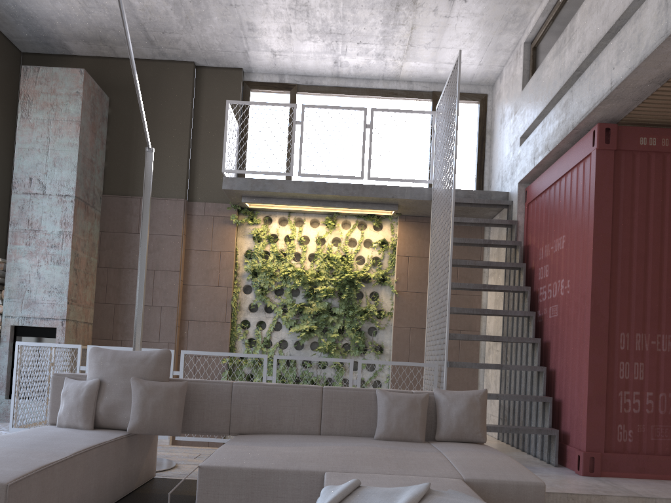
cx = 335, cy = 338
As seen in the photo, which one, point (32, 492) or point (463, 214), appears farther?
point (463, 214)

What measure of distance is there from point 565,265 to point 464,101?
389cm

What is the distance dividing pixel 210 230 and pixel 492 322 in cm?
413

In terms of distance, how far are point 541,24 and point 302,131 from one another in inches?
120

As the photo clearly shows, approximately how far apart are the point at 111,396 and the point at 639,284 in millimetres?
4417

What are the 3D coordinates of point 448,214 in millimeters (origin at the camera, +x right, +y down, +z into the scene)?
(1195, -1307, 6075)

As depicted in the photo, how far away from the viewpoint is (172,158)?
8.10 meters

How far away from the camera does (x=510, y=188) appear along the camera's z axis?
7292 millimetres

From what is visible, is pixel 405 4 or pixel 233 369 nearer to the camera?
pixel 405 4

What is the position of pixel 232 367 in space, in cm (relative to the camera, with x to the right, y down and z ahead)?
(-147, 42, 822)

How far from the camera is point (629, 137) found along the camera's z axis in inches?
200

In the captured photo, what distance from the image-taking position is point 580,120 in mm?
5190

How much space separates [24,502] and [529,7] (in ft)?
23.1

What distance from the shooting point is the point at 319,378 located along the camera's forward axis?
26.9 feet

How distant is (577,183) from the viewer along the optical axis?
5.49 metres

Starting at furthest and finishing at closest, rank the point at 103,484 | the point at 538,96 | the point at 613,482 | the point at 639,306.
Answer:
the point at 538,96, the point at 639,306, the point at 613,482, the point at 103,484

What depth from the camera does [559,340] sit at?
18.8 ft

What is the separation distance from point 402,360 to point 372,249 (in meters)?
1.67

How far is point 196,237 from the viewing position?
8.16m

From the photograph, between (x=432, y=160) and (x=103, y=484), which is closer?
(x=103, y=484)

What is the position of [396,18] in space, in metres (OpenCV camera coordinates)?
(0.73, -3.84, 6.89)

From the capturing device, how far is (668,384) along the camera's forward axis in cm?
501

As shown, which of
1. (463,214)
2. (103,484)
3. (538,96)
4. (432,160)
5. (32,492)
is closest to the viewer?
(32,492)
